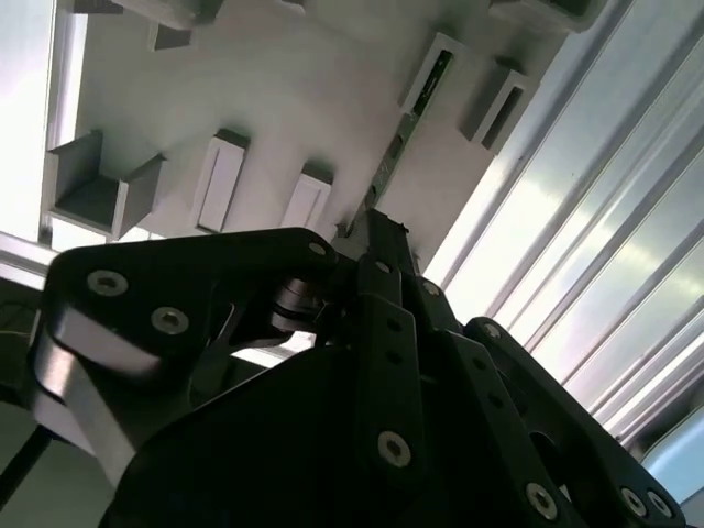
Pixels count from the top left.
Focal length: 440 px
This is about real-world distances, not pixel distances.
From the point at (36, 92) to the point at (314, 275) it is 21.3 cm.
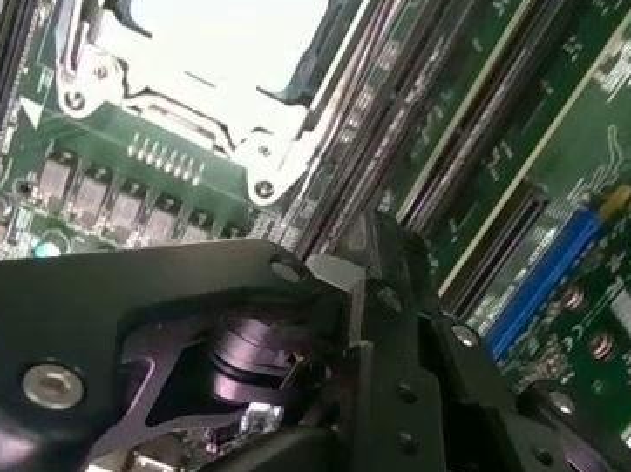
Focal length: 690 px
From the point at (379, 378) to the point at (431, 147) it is 10.6 cm.
